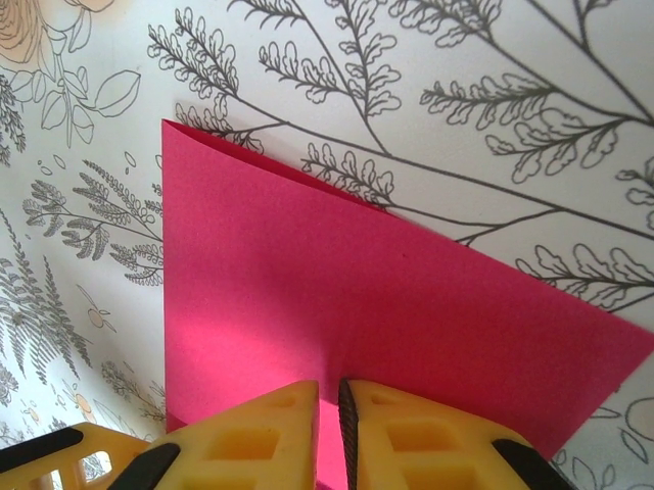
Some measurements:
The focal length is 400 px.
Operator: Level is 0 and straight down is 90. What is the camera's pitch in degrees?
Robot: 52
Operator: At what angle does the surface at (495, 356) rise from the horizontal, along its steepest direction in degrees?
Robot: 3
